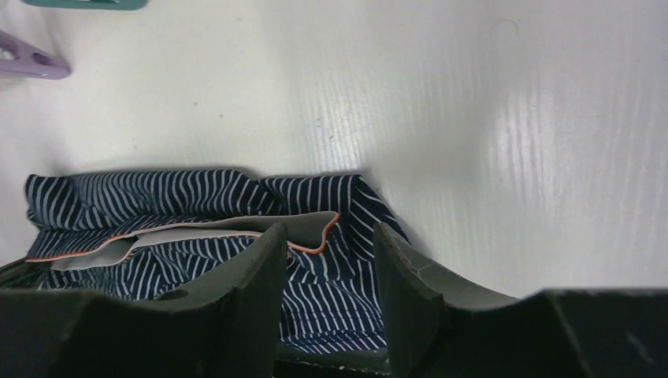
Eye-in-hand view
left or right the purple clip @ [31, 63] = Left.
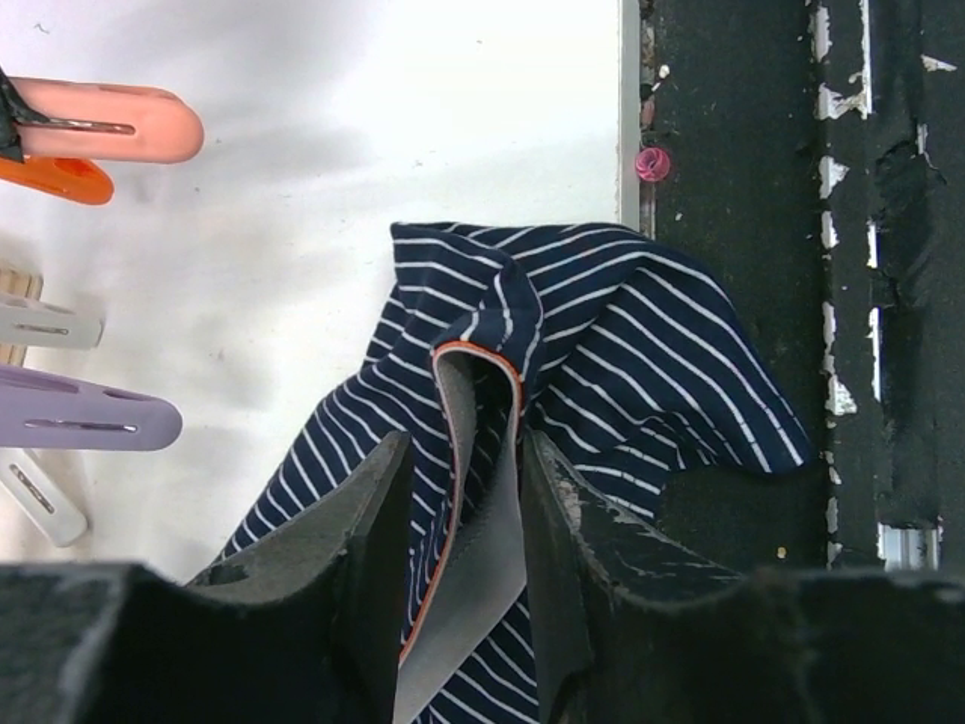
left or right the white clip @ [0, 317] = Left.
